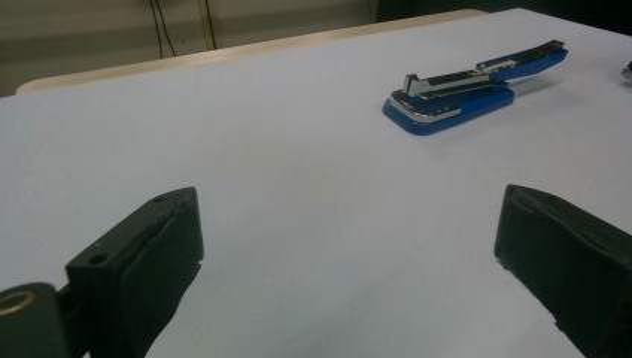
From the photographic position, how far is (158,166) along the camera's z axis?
9.58 inches

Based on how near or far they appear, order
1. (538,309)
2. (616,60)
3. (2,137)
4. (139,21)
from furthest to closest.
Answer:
(139,21) > (616,60) > (2,137) > (538,309)

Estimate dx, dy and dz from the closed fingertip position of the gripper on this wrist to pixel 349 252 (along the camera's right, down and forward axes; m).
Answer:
(0.010, 0.035, 0.075)

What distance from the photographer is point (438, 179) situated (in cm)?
23.6

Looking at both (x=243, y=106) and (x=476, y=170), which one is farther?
(x=243, y=106)

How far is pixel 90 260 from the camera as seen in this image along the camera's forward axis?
61mm

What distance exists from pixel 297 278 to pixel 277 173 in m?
0.087

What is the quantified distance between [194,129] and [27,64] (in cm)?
124.9

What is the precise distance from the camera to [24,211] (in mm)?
208

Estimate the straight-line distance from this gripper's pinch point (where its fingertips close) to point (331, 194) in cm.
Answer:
11.0

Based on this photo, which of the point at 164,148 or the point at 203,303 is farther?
the point at 164,148

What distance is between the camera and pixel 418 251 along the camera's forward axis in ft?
0.621

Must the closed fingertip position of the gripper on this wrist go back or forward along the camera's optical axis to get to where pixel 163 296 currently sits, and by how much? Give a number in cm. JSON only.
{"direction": "back", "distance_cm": 3.9}

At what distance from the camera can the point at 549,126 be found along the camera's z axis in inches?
11.57

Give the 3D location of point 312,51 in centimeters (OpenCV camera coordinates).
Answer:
(-0.5, -16.5, 41.6)

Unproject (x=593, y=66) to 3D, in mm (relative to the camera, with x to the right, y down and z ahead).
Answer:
(344, -140, 398)

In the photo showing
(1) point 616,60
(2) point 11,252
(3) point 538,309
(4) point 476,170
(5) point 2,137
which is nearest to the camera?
(3) point 538,309

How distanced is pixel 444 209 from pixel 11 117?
378 millimetres

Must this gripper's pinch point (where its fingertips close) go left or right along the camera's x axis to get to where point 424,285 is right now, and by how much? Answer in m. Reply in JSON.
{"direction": "right", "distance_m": 0.048}

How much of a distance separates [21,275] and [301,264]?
15.2 cm

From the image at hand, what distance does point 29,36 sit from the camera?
1064 millimetres

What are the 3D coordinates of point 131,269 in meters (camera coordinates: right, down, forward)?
(-0.037, 0.018, 0.064)

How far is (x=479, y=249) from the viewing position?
0.190 meters

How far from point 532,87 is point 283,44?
0.346 metres

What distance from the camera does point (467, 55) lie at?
16.40 inches

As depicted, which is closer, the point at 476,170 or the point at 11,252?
the point at 11,252

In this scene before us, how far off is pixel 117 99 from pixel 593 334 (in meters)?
0.376
